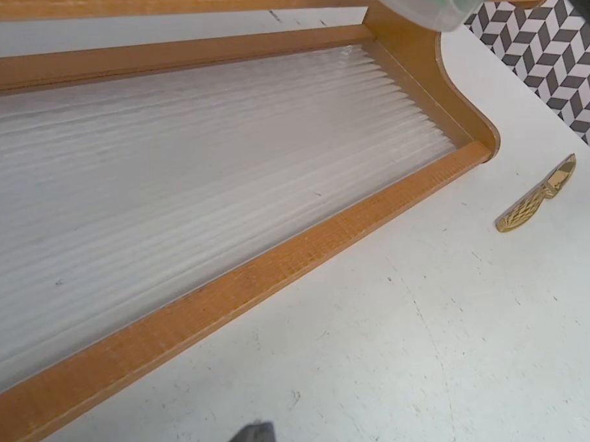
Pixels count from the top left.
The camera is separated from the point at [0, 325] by 231 mm.
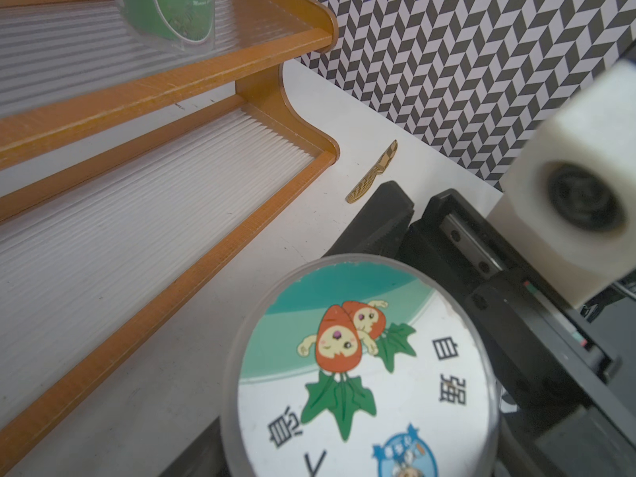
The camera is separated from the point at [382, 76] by 604 mm.
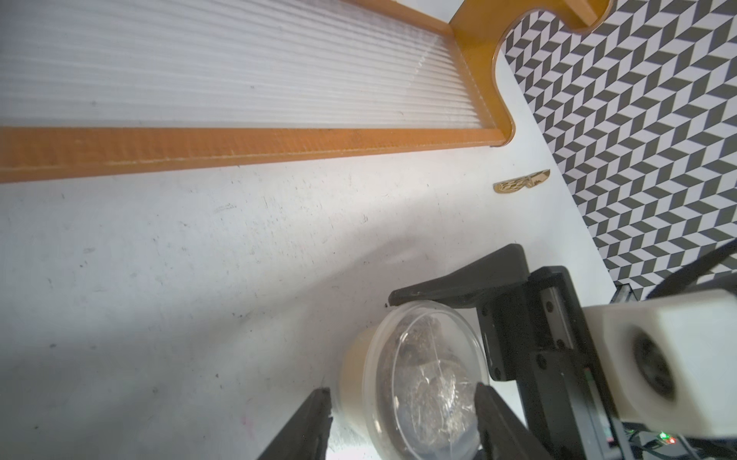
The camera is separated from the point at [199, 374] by 134 mm.
